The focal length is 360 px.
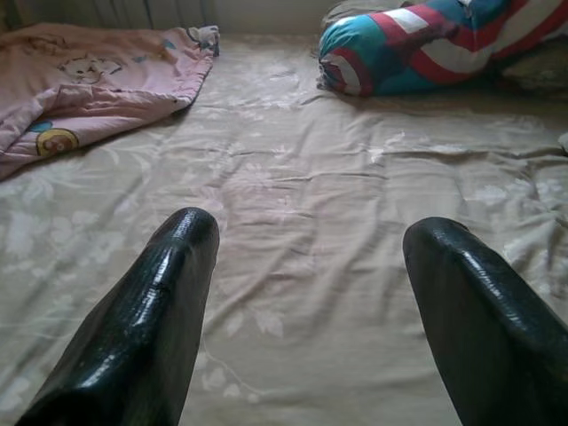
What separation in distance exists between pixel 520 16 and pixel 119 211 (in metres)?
0.94

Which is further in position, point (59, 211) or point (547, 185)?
point (547, 185)

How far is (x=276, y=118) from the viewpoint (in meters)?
0.83

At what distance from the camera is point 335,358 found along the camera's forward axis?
0.39 m

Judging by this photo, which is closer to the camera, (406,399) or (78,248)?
(406,399)

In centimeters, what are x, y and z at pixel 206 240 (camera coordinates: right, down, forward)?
(-2.0, 0.7, 9.2)

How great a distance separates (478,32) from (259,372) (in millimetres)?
896

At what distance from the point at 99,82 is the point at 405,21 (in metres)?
0.77

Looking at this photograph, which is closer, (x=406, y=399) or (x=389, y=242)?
(x=406, y=399)

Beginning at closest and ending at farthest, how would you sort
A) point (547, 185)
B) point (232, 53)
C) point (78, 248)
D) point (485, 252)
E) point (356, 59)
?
point (485, 252)
point (78, 248)
point (547, 185)
point (356, 59)
point (232, 53)

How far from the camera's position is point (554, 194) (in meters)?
0.64

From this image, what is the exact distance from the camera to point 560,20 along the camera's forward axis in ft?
2.56

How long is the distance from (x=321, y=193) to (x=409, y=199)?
0.15 meters

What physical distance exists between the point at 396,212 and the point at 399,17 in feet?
1.83

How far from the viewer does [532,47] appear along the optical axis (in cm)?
83.5

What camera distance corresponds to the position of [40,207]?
1.828ft

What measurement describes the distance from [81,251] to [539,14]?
1.02 metres

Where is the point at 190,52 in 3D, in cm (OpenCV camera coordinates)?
(-28.4, -48.5, 107.6)

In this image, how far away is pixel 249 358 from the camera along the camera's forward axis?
15.10 inches

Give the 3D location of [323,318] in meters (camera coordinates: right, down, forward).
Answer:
(0.046, 0.124, 0.423)

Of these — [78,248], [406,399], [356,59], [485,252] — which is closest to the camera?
[485,252]

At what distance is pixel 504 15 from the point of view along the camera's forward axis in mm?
807

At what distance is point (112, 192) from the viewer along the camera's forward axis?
0.60 meters
